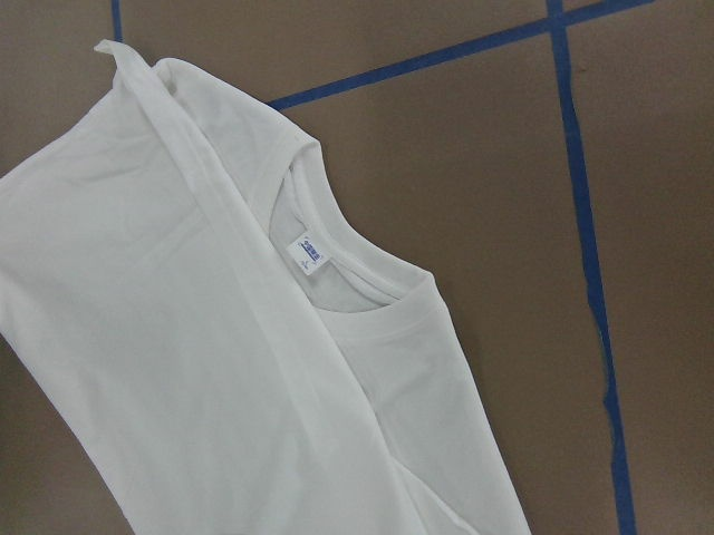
Question: Now determine: point (x=678, y=194) or point (x=151, y=371), which is farther from the camera?
Answer: point (x=151, y=371)

Question: how far away is the collar at (x=336, y=290) from the camera in this shot
(Unit: inches) No need to be exact. Number only.
Answer: 16

Question: What depth does the camera see point (x=60, y=484) at? (Unit: inches) No need to be exact. Number only.
Answer: 20

Question: If you stretched a string from point (x=644, y=275) straight to the collar at (x=336, y=290), how long would it be? (Unit: inches) No need to be exact. Number only.
Answer: 8

